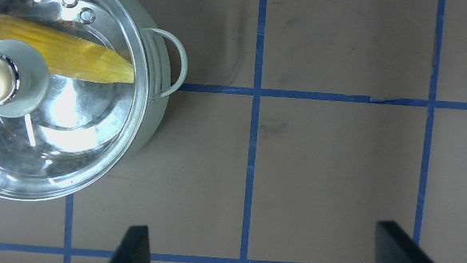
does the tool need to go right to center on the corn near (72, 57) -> No
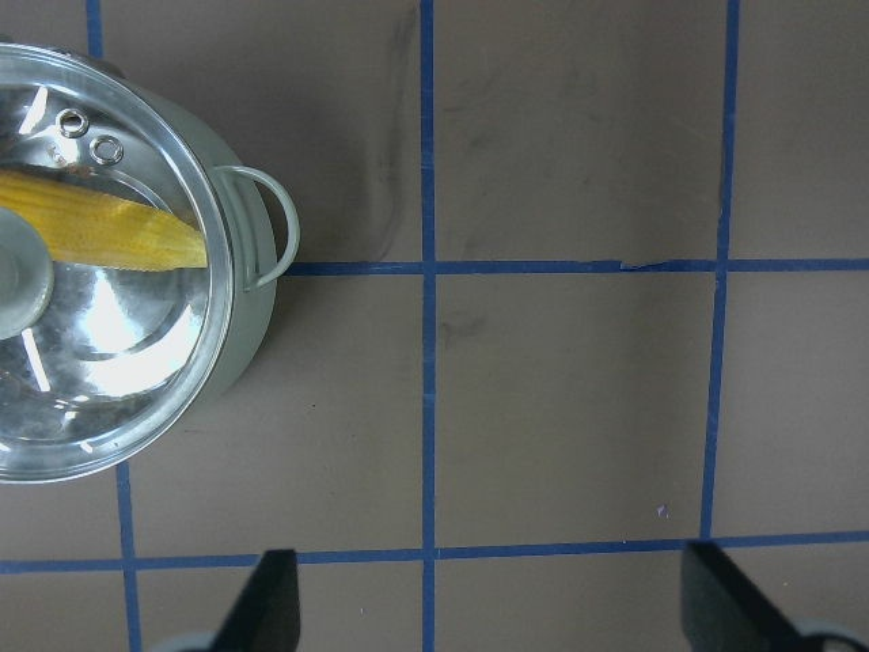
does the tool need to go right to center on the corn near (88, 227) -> No
